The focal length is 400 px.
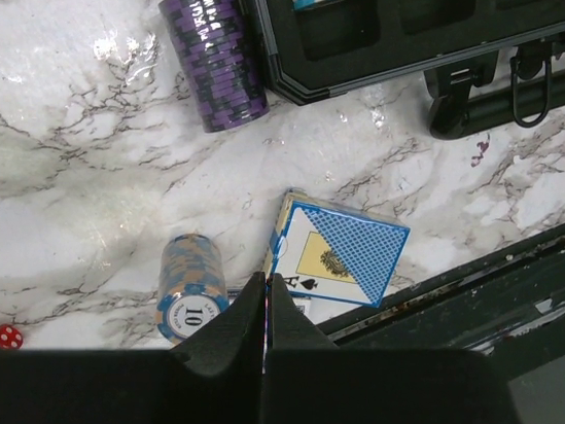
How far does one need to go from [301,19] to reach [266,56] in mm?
31

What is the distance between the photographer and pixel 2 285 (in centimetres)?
25.4

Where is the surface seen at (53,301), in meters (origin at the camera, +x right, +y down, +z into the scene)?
(-0.152, 0.059, 0.265)

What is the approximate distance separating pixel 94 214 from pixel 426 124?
22.8 cm

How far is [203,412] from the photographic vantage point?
0.049m

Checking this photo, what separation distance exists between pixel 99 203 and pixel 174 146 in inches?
2.31

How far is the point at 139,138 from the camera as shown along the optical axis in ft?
0.798

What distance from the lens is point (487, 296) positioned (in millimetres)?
347

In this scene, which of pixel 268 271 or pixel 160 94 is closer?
pixel 160 94

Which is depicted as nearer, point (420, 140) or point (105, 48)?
point (105, 48)

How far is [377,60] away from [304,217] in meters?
0.103

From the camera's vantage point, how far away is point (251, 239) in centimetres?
28.0

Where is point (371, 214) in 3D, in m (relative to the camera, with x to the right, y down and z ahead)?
(0.064, 0.002, 0.290)

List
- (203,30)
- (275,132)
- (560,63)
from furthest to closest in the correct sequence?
(560,63), (275,132), (203,30)

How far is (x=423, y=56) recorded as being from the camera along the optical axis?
0.685 ft

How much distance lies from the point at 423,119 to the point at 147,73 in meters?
0.180

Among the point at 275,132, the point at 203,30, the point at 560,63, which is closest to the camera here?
the point at 203,30

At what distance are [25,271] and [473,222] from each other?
0.322 meters

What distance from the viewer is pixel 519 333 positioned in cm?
36.7

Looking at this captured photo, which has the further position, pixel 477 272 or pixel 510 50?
pixel 477 272

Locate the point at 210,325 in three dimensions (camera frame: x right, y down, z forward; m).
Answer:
(-0.017, 0.027, 0.094)

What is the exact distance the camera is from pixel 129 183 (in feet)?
0.822

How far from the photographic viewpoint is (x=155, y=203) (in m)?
0.258
